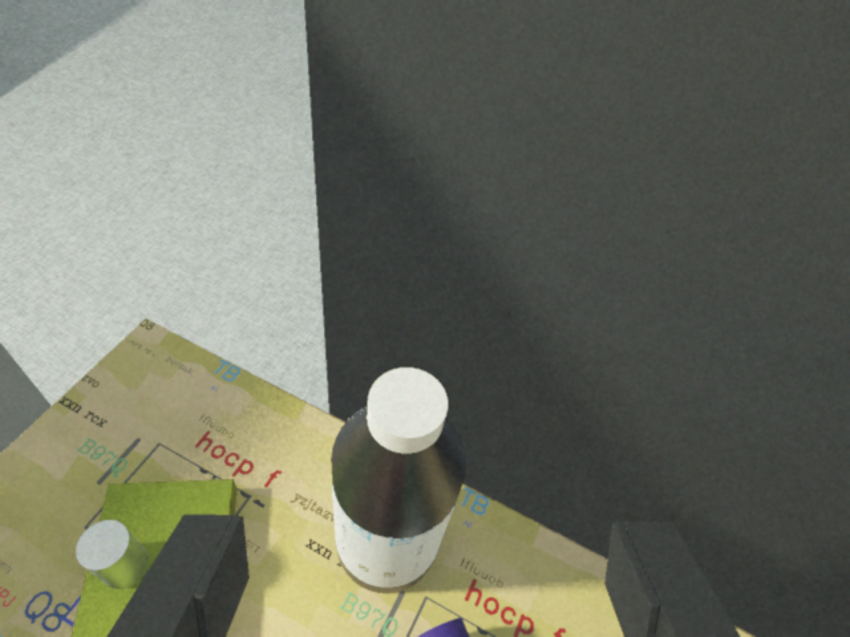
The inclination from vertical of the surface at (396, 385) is 90 deg.
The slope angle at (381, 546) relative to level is 90 deg.
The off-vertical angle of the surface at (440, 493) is 27 deg.
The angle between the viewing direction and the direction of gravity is 38 deg.
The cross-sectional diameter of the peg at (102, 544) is 1 inch.
